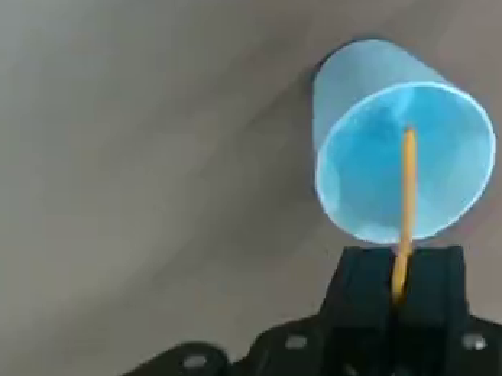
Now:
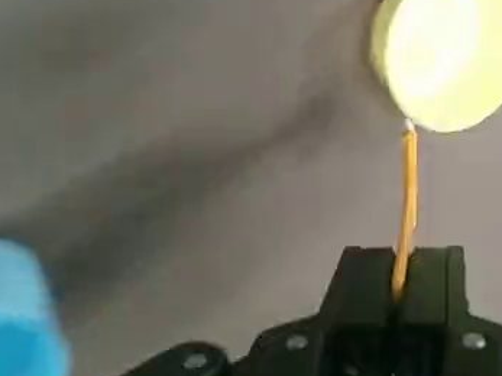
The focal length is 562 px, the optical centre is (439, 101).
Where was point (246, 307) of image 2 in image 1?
out of view
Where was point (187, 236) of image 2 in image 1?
out of view
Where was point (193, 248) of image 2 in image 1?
out of view
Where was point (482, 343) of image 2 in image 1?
on the gripper
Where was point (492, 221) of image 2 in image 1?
out of view
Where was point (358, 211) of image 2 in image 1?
out of view
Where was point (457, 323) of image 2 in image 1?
on the gripper
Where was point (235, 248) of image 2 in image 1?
out of view
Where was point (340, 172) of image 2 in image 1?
out of view
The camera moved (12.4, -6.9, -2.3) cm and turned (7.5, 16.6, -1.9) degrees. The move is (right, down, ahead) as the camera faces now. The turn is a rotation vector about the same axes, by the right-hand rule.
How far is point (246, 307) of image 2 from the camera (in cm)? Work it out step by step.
Match in image 1: out of view, so can't triangulate
Depth by eye ~ 39.1 cm
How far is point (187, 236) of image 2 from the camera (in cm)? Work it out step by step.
Match in image 1: out of view, so can't triangulate
Depth by eye ~ 35.3 cm
